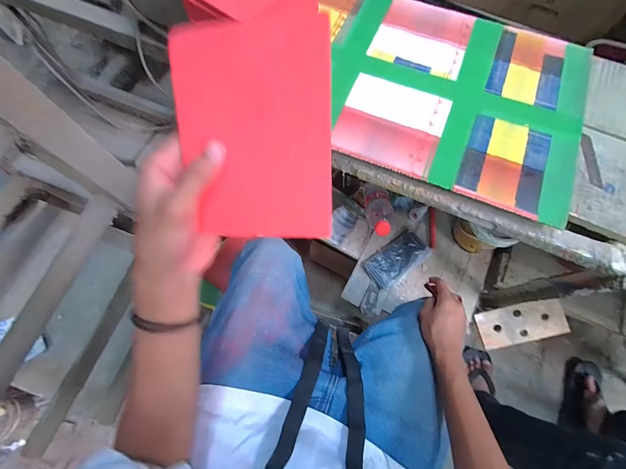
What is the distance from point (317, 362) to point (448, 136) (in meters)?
0.420

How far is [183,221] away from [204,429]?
0.991 ft

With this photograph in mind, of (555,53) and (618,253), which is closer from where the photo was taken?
(618,253)

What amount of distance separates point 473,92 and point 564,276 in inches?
14.56

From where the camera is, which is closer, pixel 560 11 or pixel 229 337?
pixel 229 337

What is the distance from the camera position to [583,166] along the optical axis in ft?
1.448

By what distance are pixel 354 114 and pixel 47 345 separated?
76.6cm

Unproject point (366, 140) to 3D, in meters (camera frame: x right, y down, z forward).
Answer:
(0.089, -0.155, 0.455)

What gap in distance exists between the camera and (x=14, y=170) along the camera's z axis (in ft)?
1.736

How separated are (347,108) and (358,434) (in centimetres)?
49.5

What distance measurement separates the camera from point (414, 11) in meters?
0.559

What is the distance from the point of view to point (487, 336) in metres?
0.675

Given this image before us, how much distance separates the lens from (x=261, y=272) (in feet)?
1.546

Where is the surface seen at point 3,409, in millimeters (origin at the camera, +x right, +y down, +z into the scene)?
(-828, 468, 740)

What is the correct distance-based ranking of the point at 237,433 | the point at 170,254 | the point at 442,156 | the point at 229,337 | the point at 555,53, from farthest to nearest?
the point at 555,53
the point at 442,156
the point at 229,337
the point at 237,433
the point at 170,254

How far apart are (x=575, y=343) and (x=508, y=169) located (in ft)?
3.052

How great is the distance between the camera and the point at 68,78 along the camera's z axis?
1.024 m

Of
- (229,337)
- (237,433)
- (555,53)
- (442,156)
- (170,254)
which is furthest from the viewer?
(555,53)

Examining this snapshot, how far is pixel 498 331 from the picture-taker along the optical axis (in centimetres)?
66.8

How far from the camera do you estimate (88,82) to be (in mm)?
1064

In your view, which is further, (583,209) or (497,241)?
(497,241)

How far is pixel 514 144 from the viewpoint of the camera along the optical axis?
0.453 meters

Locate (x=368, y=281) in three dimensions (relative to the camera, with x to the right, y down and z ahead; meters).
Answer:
(0.141, 0.118, 0.699)
